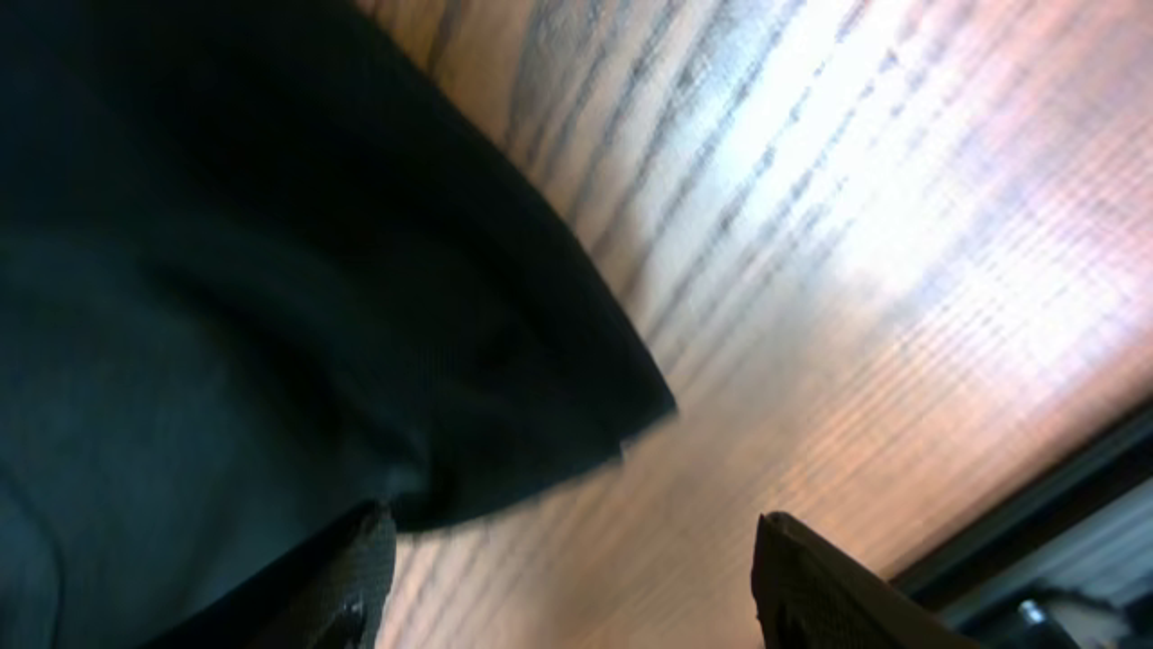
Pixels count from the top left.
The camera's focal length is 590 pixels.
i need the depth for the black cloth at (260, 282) 10 centimeters
